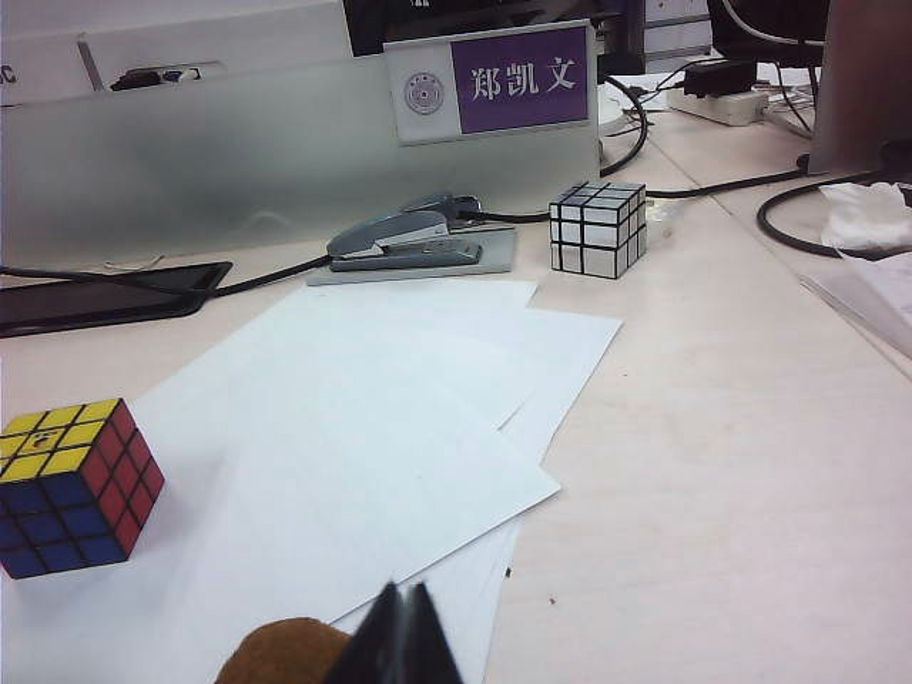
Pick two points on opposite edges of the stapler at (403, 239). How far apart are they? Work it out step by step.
Actual size: about 5.1 cm
Opposite edges: (402, 206), (405, 266)
Apparent size = sqrt((405 - 402)^2 + (266 - 206)^2) = 60 px
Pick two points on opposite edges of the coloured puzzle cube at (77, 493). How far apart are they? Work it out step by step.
Actual size: about 7.9 cm
Opposite edges: (63, 407), (89, 566)
Apparent size = sqrt((89 - 63)^2 + (566 - 407)^2) = 161 px
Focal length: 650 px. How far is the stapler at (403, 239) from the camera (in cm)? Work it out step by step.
Distance = focal length * actual size / apparent size = 650 * 5.1 / 60 = 55.2 cm
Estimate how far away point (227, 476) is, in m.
0.36
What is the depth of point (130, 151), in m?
0.63
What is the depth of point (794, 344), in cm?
39.6
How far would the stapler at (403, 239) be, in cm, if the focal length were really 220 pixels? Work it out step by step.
Distance = focal length * actual size / apparent size = 220 * 5.1 / 60 = 18.7 cm
